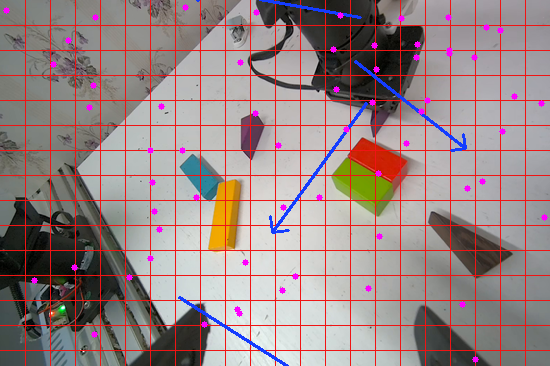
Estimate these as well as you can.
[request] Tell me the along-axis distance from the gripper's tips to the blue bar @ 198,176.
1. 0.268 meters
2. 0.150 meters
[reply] 1.
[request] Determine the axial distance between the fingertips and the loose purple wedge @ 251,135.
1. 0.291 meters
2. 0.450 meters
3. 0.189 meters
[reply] 1.
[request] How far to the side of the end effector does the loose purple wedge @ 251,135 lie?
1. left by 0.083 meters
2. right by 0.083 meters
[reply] 1.
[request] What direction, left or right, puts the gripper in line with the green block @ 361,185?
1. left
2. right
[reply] 2.
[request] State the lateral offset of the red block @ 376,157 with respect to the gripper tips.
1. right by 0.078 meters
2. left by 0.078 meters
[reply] 1.
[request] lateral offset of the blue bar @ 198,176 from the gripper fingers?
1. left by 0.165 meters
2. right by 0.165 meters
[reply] 1.
